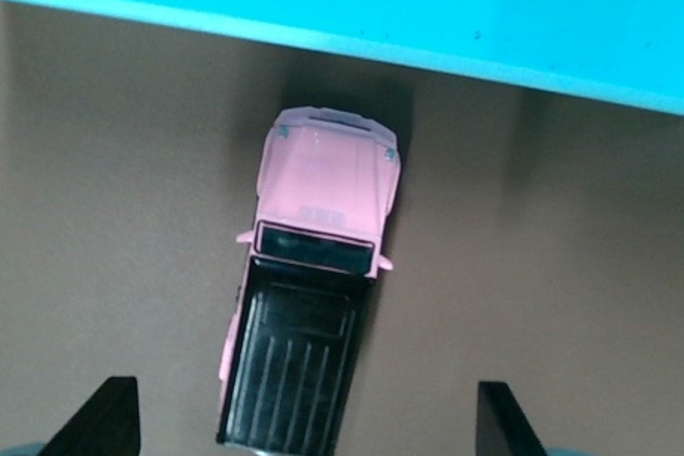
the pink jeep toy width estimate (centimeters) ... 4.4
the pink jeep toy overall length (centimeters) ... 12.7
